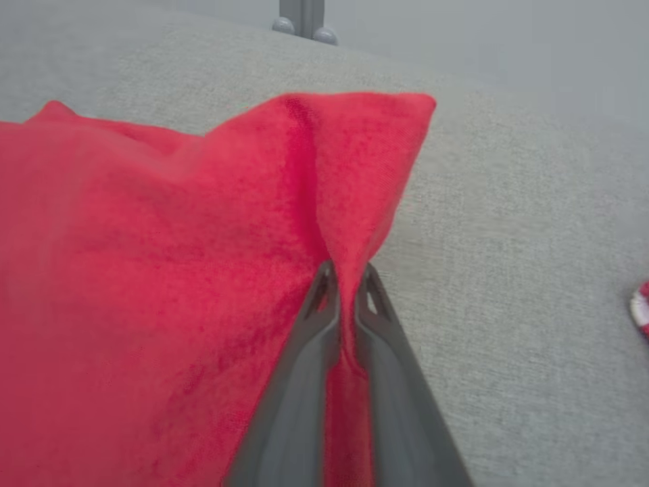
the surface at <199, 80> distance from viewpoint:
23.7 centimetres
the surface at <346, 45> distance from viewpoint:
55.8 centimetres
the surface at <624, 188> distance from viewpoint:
23.1 centimetres
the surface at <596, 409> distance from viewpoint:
15.0 centimetres
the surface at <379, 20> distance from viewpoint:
51.8 centimetres
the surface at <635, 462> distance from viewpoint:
14.0 centimetres
